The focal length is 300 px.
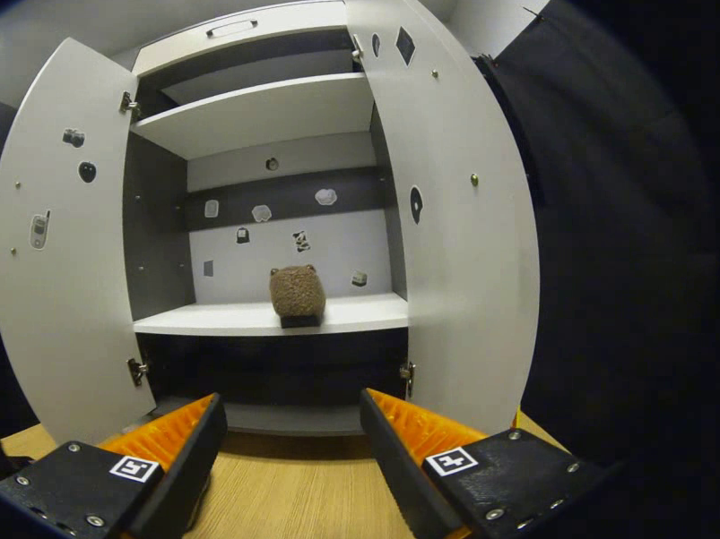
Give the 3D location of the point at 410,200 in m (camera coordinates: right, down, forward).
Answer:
(0.063, -0.092, 0.330)

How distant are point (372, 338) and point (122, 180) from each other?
2.210 ft

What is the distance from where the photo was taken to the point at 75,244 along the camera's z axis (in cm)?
25.7

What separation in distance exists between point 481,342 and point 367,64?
1.468 ft

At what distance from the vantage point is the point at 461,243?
21.5cm

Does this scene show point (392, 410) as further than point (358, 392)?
No

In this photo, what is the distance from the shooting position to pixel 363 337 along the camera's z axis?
685 mm

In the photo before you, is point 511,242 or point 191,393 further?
point 191,393

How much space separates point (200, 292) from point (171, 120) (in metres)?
0.508

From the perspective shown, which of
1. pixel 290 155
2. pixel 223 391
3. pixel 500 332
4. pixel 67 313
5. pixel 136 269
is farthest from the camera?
pixel 290 155

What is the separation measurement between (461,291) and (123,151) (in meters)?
0.583

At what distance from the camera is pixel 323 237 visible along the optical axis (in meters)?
0.697

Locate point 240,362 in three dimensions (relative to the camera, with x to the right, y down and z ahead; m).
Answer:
(-0.297, 0.280, 0.663)

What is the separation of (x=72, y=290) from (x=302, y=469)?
0.522 meters

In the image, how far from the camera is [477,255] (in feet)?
0.625

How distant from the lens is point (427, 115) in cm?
21.5

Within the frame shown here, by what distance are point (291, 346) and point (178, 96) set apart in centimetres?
78.5

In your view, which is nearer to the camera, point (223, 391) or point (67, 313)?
point (67, 313)

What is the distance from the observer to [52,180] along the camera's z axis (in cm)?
19.4

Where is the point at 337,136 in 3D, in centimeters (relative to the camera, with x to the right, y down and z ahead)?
(-4.0, -39.1, 67.3)

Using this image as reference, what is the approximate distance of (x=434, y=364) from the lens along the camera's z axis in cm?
29.3

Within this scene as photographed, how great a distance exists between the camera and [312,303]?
14.62 inches

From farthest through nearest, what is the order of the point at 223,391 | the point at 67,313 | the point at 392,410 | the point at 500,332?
the point at 223,391 → the point at 67,313 → the point at 500,332 → the point at 392,410
